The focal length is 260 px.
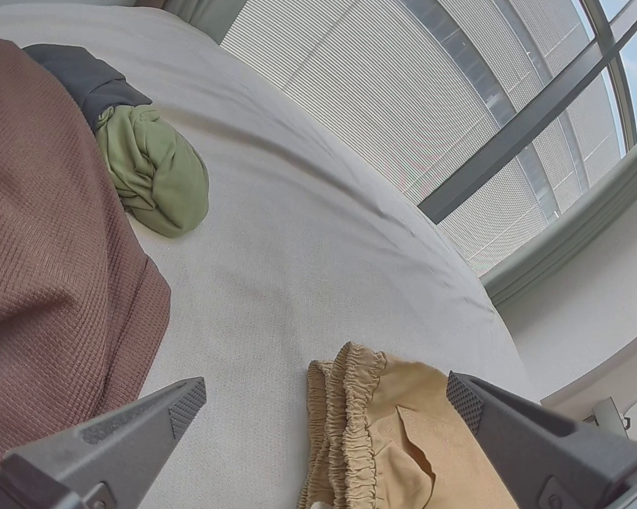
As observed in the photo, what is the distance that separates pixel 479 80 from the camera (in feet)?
3.230

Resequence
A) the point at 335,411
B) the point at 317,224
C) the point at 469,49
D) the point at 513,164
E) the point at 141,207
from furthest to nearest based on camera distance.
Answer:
1. the point at 513,164
2. the point at 469,49
3. the point at 317,224
4. the point at 141,207
5. the point at 335,411

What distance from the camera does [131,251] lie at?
0.479ft

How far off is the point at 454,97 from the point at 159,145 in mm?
1342

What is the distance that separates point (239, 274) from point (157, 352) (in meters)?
0.098

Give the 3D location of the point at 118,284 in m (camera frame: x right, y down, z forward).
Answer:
(-0.117, 0.018, 0.128)

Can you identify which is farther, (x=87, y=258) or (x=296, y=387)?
(x=296, y=387)

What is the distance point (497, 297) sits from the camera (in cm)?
164.1

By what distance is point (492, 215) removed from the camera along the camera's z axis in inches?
55.19

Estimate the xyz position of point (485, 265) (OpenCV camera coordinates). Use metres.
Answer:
(1.159, 0.079, 1.606)

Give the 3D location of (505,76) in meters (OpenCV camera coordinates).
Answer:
(0.946, -0.900, 0.958)

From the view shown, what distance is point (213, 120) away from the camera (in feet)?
1.113

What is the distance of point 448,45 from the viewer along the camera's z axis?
88.3cm

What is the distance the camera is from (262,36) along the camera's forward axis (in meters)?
0.841

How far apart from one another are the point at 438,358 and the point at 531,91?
5.142 ft

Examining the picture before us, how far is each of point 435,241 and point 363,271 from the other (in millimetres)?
720

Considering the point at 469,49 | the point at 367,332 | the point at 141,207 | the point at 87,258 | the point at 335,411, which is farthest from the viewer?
the point at 469,49

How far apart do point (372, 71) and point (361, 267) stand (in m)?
1.020

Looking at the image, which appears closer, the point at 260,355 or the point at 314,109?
the point at 260,355

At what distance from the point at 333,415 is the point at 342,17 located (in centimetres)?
125.8

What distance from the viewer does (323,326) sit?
24.7 centimetres

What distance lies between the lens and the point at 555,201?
4.355ft
